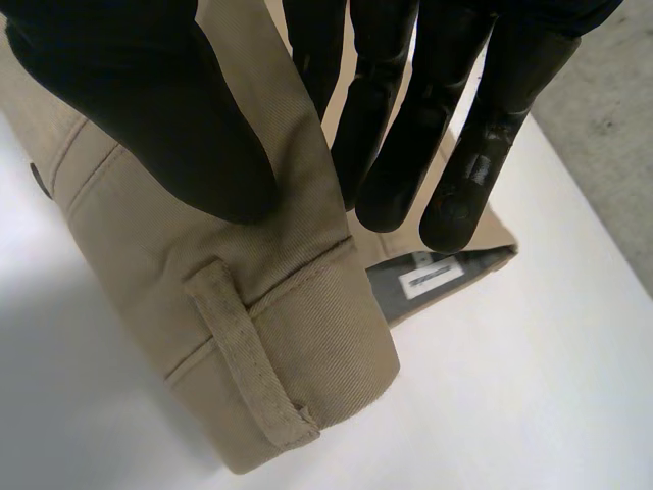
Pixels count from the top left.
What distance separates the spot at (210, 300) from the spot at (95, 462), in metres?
0.082 metres
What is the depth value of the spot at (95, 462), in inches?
5.6 inches
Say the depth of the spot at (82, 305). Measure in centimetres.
16.2 centimetres
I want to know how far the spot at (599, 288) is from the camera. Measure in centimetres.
48.7 centimetres
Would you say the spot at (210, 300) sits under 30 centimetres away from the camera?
yes
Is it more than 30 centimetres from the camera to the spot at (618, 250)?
yes
